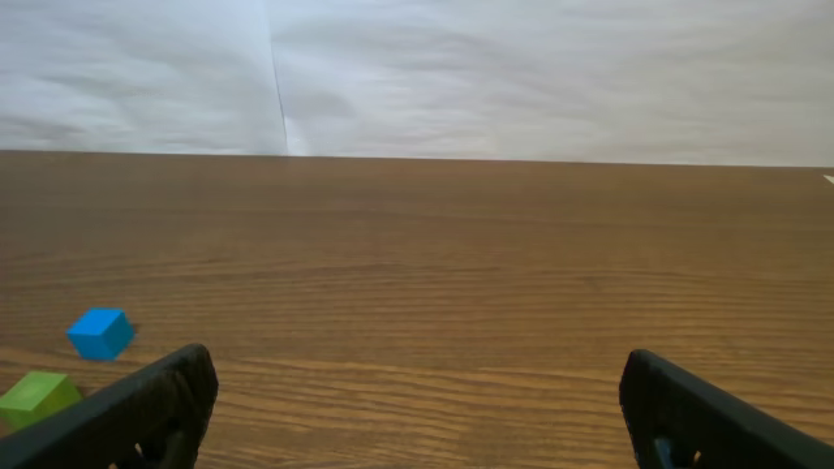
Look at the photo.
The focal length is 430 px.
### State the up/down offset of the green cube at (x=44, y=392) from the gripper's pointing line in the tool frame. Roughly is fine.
down 13 centimetres

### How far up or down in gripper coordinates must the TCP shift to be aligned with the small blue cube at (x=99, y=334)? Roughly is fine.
down 13 centimetres

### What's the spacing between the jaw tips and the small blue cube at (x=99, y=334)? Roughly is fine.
31 centimetres

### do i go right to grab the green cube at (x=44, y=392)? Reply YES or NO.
NO

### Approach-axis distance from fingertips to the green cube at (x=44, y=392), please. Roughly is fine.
11 centimetres

